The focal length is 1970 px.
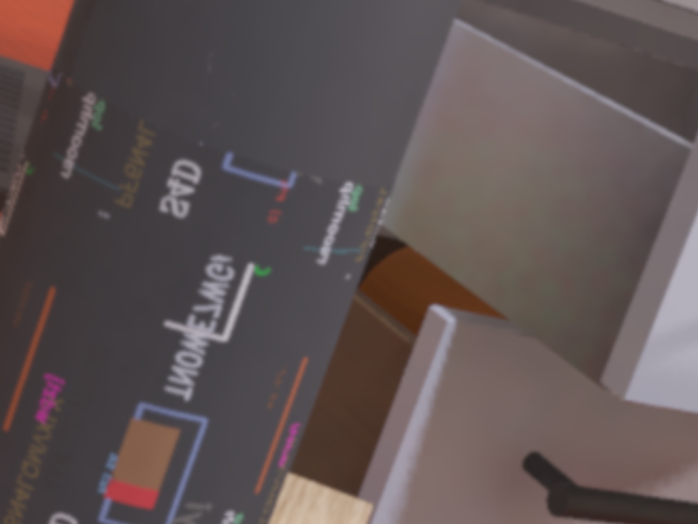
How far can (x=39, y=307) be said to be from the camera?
0.46 metres

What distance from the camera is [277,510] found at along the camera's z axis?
574mm

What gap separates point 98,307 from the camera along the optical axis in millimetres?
456

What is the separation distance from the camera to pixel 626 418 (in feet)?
2.20

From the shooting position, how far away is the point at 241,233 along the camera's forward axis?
1.481ft

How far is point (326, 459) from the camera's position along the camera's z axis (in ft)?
2.19

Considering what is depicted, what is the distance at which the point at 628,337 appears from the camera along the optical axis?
54.6 centimetres
